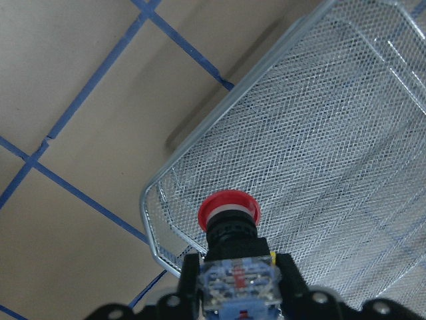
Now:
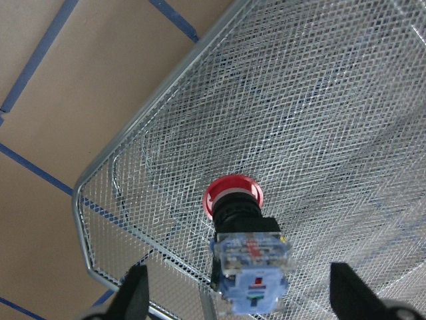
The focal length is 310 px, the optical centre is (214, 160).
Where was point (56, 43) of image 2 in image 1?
[103, 80]
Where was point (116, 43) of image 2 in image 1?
[154, 81]
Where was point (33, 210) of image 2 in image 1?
[66, 228]
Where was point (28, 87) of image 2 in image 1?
[75, 117]
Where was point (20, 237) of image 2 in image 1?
[50, 254]
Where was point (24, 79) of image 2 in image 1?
[72, 110]
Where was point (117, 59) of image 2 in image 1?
[153, 94]
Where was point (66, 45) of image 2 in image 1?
[112, 82]
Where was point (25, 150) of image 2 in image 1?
[65, 172]
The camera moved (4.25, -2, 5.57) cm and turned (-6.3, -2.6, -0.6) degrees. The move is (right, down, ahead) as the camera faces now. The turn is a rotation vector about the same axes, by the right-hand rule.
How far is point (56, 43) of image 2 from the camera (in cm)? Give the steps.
Match in image 1: (103, 80)
Lens distortion: small
With the camera's turn undone = (103, 80) rotated by (6.3, 2.6, 0.6) degrees = (116, 43)
Disparity in x = 116 - 56 = 60 px
Pixels from centre = 116 - 214 = -98 px
Depth = (focal length * move right - pixels from centre * move ahead) / disparity = (310 * 4.25 - (-98) * 5.57) / 60 = (1317.5 - (-545.86)) / 60 = 1863.36 / 60 = 31.1 cm
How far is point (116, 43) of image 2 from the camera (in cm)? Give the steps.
Match in image 1: (154, 81)
Lens distortion: small
With the camera's turn undone = (154, 81) rotated by (6.3, 2.6, 0.6) degrees = (168, 44)
Disparity in x = 168 - 116 = 52 px
Pixels from centre = 168 - 214 = -46 px
Depth = (focal length * move right - pixels from centre * move ahead) / disparity = (310 * 4.25 - (-46) * 5.57) / 52 = (1317.5 - (-256.22)) / 52 = 1573.72 / 52 = 30.3 cm
